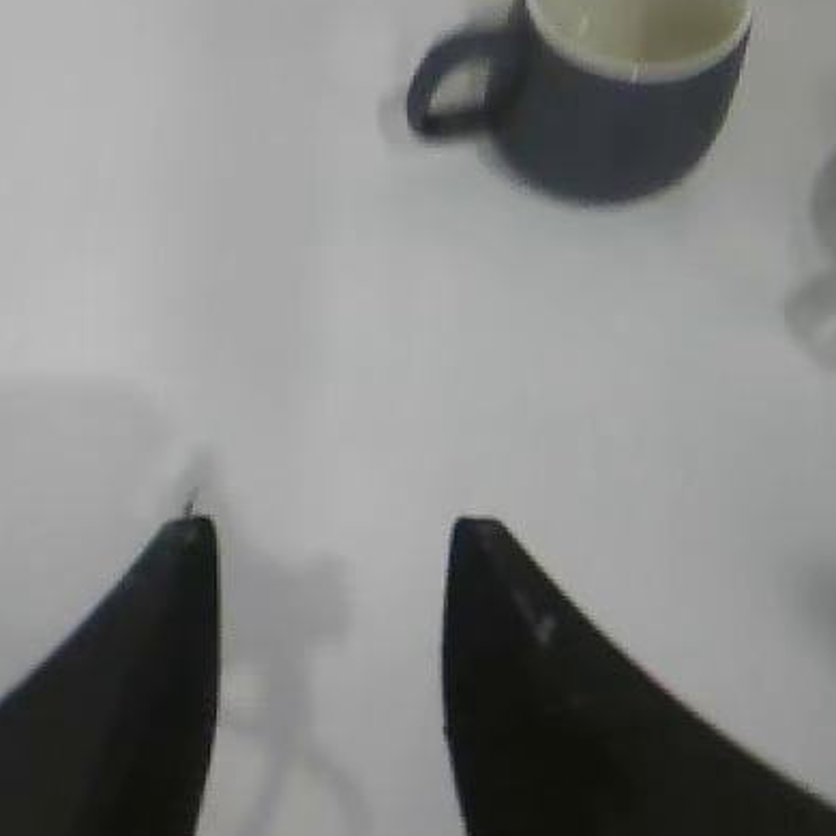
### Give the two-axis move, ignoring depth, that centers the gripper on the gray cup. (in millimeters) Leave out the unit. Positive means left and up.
-96, +2

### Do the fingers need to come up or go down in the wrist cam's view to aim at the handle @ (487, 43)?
up

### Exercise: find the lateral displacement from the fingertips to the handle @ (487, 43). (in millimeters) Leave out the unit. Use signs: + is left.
-60

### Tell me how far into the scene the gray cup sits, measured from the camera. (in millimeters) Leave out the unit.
367

